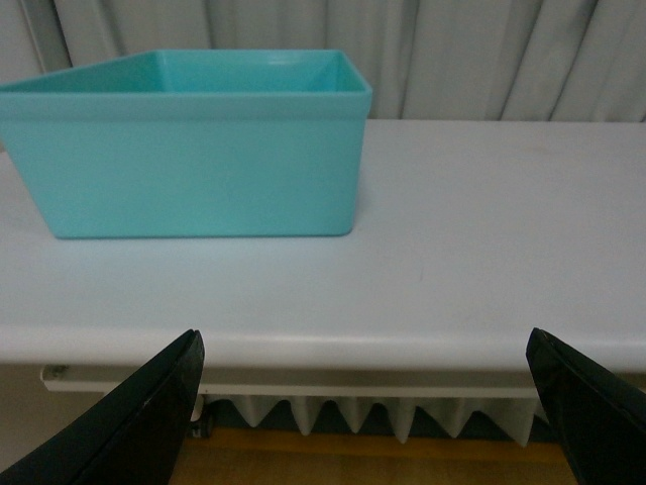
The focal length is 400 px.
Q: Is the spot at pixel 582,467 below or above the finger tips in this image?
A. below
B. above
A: A. below
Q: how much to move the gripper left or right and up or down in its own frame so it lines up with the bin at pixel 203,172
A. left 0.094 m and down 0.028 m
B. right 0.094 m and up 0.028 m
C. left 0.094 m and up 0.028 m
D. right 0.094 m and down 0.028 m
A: A. left 0.094 m and down 0.028 m
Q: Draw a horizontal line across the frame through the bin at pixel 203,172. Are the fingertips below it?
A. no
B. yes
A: B. yes
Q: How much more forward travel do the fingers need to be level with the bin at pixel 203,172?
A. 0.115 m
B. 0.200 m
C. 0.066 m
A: B. 0.200 m
